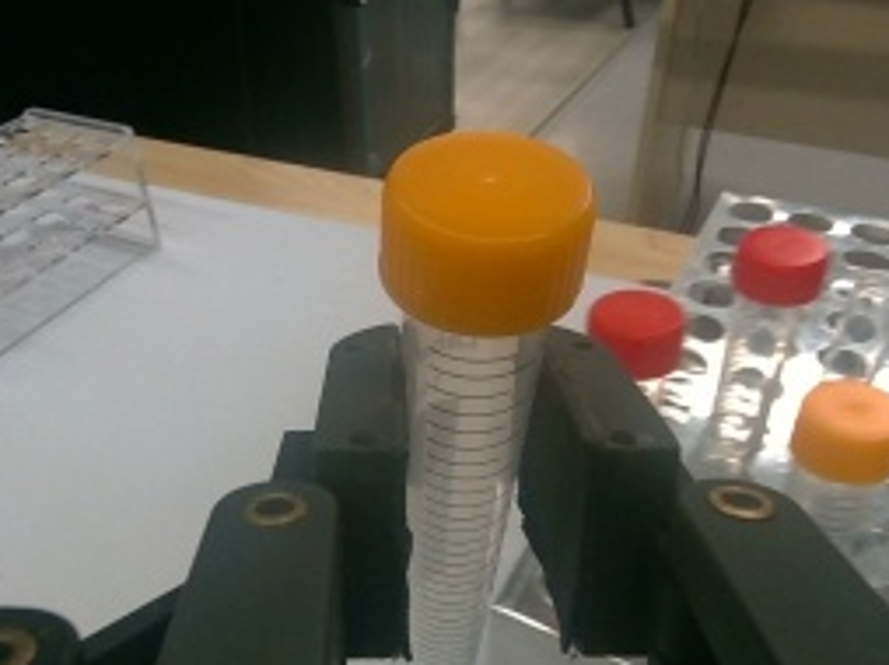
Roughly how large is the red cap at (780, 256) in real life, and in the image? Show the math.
Real size ≈ 2.0 cm
Edge pixels: (780, 225), (780, 306)
Apparent size = 306 - 225 = 81 px
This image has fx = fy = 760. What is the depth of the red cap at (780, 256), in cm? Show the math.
Distance = focal length · real size / apparent size = 760 · 2.0 / 81 = 18.8 cm
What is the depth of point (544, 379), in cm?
9.3
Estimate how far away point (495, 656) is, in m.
0.191
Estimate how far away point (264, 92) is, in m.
1.505
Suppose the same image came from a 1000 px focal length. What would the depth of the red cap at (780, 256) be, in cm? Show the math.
Distance = focal length · real size / apparent size = 1000 · 2.0 / 81 = 24.7 cm
